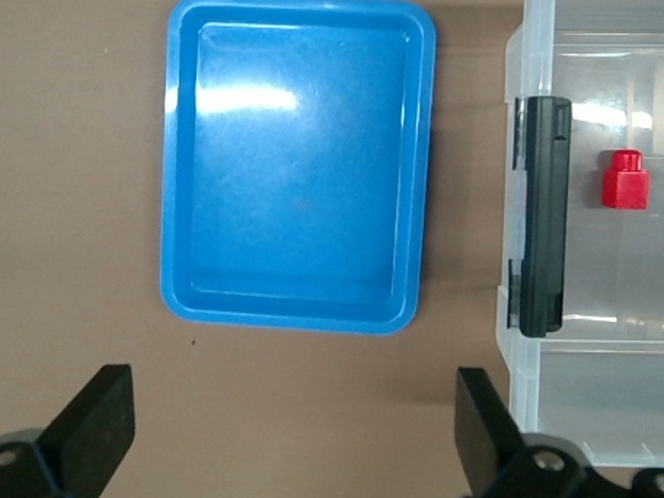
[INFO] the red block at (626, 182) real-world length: 0.057 m.
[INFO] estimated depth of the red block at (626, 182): 0.538 m.
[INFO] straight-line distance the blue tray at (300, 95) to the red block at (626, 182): 0.331 m.
